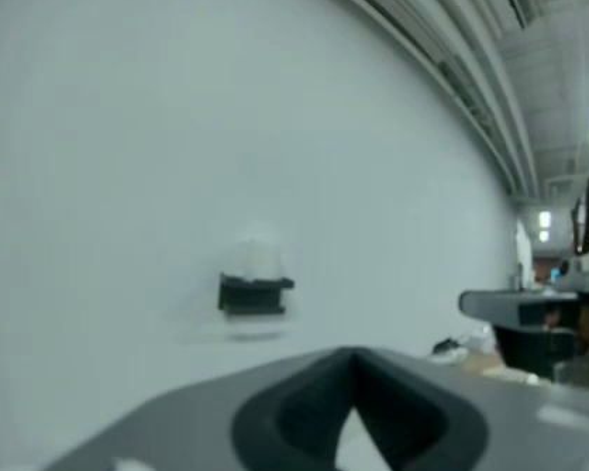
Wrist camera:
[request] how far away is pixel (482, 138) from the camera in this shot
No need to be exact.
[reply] 66 in or so.
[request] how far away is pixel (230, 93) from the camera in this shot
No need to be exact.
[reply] 22 in or so.
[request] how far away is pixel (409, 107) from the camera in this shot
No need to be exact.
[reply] 38 in or so.
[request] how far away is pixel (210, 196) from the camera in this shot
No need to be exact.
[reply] 21 in or so.
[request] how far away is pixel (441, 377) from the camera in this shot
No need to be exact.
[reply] 2 in or so.
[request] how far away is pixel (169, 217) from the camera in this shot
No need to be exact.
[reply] 19 in or so.
